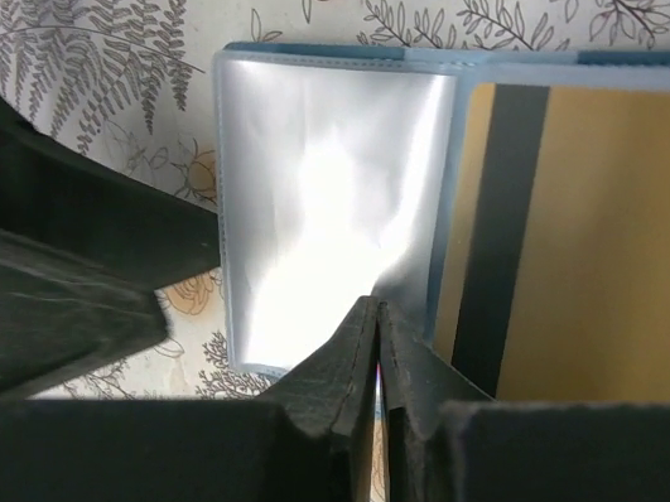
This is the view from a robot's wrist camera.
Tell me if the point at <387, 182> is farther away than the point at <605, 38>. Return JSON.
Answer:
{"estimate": true}
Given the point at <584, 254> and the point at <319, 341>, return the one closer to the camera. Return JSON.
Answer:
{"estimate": "point at <584, 254>"}
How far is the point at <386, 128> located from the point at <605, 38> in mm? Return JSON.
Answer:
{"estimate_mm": 55}
